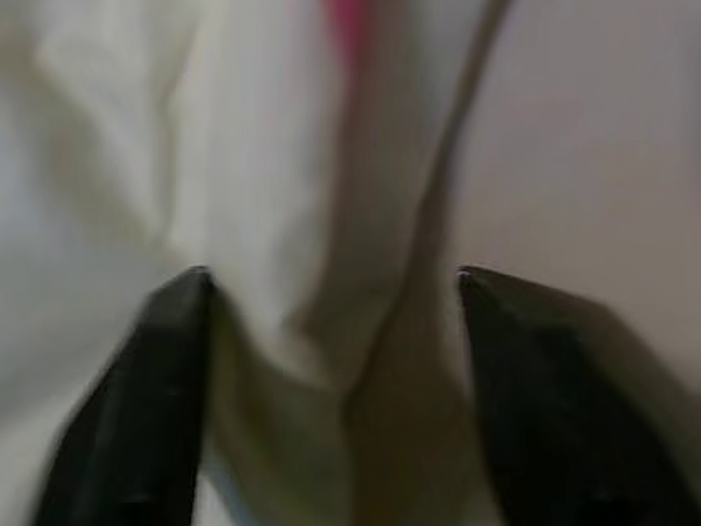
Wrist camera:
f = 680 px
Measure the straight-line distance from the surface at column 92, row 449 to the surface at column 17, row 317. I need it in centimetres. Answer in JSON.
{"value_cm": 3.8}
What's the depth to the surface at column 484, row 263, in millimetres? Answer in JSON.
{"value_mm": 100}
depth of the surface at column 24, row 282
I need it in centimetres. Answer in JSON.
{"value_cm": 10.0}
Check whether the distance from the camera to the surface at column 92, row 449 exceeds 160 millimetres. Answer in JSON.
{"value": false}
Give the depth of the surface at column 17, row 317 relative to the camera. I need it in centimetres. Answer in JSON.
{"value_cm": 9.9}
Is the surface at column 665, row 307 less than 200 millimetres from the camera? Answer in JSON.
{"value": true}
